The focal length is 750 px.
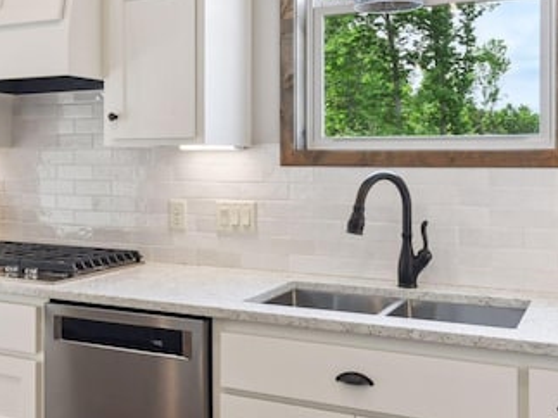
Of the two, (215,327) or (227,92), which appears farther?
(227,92)

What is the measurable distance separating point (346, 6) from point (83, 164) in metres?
1.30

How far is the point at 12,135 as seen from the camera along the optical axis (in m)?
3.33

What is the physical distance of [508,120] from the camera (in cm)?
259

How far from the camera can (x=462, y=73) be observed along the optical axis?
2.66 m

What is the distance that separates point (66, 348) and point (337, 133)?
1.24 meters

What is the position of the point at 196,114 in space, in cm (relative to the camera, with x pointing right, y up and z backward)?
(-29, 33, -258)

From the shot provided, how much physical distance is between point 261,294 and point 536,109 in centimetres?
111

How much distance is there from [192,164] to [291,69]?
554 millimetres

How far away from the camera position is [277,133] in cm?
283

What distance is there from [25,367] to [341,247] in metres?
1.16

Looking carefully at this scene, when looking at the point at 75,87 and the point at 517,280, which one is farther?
the point at 75,87

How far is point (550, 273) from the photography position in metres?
2.48

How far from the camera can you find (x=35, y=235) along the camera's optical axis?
3.31 m

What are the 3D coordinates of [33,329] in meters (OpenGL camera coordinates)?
(-0.81, -0.40, -2.48)

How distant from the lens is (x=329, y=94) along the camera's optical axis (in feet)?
9.38

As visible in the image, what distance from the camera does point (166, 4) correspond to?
2.58 meters

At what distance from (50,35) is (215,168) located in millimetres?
798

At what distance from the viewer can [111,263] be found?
112 inches

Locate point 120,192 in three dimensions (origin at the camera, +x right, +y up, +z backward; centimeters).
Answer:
(-67, 7, -313)
